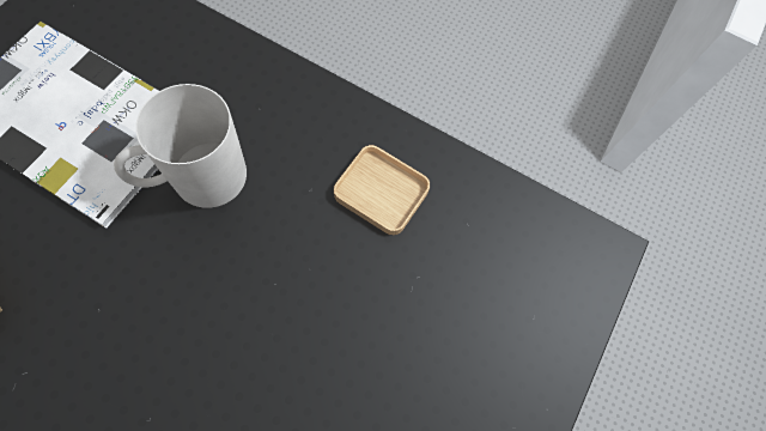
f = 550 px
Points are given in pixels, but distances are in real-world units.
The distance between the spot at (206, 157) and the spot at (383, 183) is 21 centimeters.
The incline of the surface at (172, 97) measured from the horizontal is 89 deg.
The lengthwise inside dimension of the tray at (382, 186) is 9 centimeters.
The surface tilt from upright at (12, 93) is 90 deg.
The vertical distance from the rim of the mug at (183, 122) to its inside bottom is 11 centimeters.
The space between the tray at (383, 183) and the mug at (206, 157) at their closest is 10 centimeters.
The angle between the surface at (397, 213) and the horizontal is 0 deg.
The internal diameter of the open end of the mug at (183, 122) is 9 centimeters.
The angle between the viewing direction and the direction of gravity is 22 deg.
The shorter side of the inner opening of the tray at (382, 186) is 8 centimeters.
